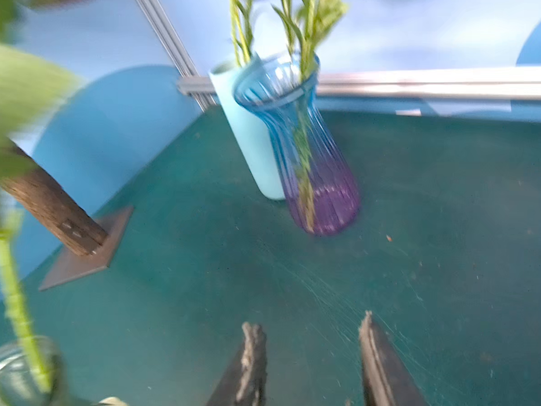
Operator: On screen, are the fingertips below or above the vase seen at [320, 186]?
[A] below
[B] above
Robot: [A]
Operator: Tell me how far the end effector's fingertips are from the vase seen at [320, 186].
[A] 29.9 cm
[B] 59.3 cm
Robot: [A]
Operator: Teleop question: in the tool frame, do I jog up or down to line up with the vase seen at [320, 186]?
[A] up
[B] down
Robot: [B]
